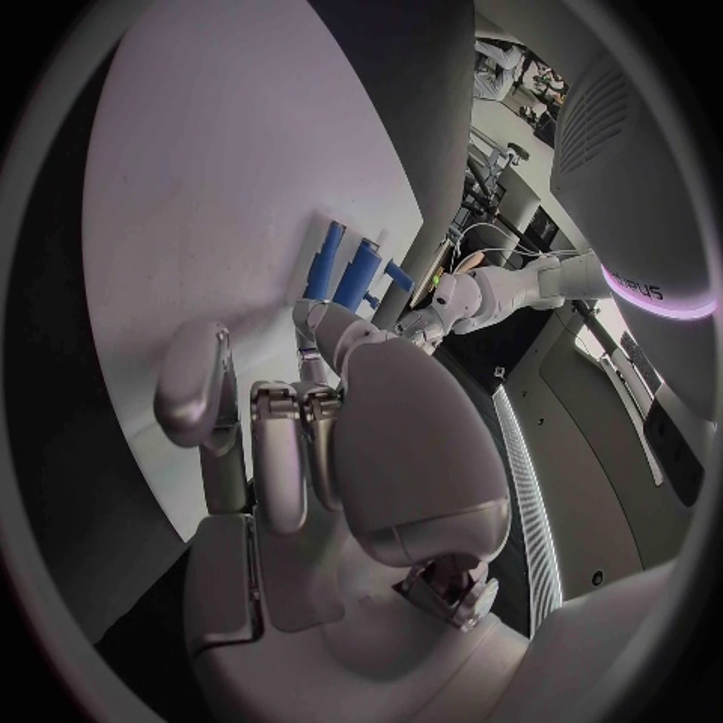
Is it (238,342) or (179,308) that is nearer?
(179,308)

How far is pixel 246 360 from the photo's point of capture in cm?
13.1

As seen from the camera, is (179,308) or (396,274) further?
(396,274)

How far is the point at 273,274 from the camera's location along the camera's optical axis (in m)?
0.111

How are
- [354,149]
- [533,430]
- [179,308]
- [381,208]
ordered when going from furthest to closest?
[533,430]
[381,208]
[354,149]
[179,308]

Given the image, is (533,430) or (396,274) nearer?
(396,274)

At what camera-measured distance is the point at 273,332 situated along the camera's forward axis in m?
0.143

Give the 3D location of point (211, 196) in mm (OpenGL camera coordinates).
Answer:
(-55, 50, -55)

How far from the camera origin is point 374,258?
147mm

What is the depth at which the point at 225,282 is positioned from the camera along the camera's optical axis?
84 millimetres

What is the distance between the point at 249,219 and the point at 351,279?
88 millimetres

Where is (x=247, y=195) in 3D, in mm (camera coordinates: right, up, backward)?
(-46, 57, -68)

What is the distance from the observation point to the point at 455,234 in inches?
46.87

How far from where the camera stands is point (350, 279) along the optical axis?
15.2 centimetres

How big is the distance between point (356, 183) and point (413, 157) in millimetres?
105

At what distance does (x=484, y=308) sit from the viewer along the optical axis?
17.86 inches

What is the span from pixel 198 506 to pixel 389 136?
13.84 inches

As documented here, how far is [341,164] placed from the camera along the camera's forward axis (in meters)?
0.100

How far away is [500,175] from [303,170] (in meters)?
1.719

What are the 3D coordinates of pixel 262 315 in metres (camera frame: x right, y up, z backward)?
(-0.061, 0.024, -0.123)

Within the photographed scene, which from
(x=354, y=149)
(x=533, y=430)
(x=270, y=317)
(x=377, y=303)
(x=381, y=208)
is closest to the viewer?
(x=354, y=149)

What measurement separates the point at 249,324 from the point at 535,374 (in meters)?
2.850

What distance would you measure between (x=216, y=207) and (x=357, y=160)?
0.307 ft
